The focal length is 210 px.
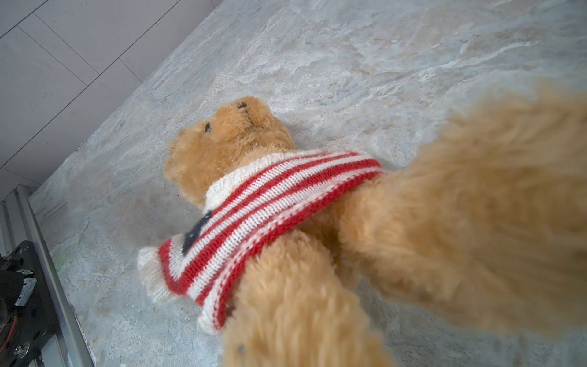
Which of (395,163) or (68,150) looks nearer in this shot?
(395,163)

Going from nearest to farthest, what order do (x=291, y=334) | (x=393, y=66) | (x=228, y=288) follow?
1. (x=291, y=334)
2. (x=228, y=288)
3. (x=393, y=66)

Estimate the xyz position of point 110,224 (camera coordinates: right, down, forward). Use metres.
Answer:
(-0.268, 0.038, 0.321)

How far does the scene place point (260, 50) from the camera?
0.402 metres

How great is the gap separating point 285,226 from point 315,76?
0.978 ft

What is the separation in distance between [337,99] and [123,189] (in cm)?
37.0

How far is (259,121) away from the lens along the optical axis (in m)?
0.213

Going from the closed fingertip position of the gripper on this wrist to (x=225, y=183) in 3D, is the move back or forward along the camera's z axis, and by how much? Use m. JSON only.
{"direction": "forward", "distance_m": 0.047}

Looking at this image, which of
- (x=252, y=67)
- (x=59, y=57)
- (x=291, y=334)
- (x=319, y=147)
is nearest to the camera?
(x=291, y=334)

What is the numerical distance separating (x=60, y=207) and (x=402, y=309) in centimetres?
56.1

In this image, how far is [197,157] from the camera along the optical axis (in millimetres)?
208

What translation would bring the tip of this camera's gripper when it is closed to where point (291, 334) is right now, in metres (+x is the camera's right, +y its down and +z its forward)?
(0.004, -0.007, -0.025)

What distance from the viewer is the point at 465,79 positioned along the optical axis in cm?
23.9

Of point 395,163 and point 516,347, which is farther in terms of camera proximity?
point 395,163

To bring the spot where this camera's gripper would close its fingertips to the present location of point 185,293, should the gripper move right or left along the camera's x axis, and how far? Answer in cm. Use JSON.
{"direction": "left", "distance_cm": 5.7}

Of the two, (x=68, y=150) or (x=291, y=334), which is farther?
(x=68, y=150)

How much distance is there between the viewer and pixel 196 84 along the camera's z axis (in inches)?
16.64

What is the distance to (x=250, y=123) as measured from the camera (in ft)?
0.684

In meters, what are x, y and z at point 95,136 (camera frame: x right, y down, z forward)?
(-0.420, -0.130, 0.465)

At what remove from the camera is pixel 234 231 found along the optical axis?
108 mm

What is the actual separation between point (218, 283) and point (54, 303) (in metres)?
0.353

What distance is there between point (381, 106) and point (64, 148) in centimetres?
70.0

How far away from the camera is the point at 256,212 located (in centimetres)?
10.8

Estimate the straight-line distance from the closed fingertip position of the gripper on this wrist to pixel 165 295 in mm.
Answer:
100

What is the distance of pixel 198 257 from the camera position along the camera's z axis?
11.5 cm

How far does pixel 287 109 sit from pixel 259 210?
239 mm

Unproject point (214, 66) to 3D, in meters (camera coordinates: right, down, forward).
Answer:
(-0.143, -0.255, 0.431)
